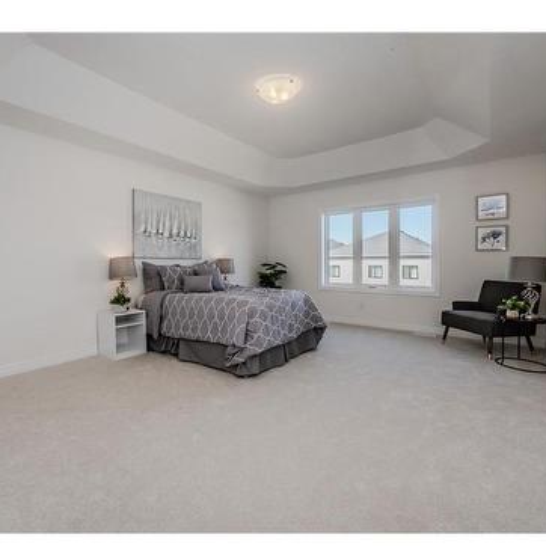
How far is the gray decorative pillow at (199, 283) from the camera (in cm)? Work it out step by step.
Edge pixels: (183, 284), (212, 283)
Actual size: about 37.0 cm
Size in the image = sqrt((212 - 183)^2 + (284 - 283)^2) = 29 px
Focal length: about 350 px
Depth = focal length * actual size / size in the image = 350 * 37.0 / 29 = 446.6 cm
